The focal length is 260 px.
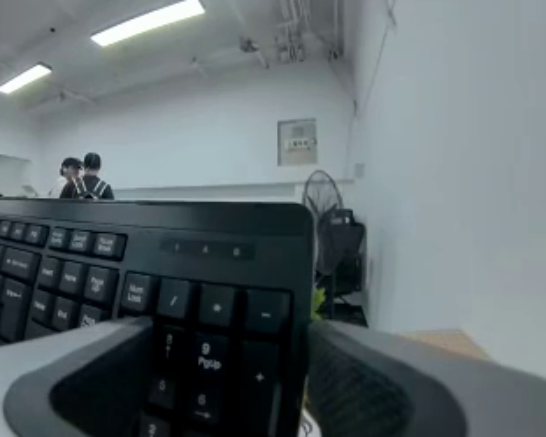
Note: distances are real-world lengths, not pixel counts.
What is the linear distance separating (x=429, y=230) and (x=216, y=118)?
2.77m

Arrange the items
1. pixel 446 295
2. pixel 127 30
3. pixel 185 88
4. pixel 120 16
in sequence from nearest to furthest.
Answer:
pixel 446 295 → pixel 127 30 → pixel 120 16 → pixel 185 88

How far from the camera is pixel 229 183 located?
3.11 m

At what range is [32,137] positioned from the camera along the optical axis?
3565mm

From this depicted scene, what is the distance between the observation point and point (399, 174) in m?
1.45

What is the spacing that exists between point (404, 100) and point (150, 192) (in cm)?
314.6

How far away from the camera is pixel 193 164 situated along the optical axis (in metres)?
3.19

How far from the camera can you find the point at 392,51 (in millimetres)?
1257

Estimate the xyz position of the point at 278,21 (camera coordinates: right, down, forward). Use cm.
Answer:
(12.2, -206.2, 238.9)

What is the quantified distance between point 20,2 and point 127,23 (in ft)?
5.04

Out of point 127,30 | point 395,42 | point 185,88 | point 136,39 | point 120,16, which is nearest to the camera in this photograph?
point 395,42

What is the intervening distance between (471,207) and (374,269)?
1578 millimetres

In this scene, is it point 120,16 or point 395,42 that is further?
point 120,16

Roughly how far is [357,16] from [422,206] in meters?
1.83

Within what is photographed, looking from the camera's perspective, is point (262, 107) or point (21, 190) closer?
point (262, 107)

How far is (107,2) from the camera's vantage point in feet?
6.28

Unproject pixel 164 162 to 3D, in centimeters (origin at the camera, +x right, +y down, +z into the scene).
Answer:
(-143.6, -74.0, 326.6)

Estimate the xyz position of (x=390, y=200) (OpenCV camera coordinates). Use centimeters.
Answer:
(75.8, -10.3, 168.2)

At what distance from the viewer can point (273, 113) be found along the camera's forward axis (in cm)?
297.8

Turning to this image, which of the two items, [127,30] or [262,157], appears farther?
[262,157]

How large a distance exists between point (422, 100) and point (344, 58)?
227.2cm

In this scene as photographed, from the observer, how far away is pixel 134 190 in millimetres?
3363

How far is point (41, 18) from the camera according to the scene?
181.7cm
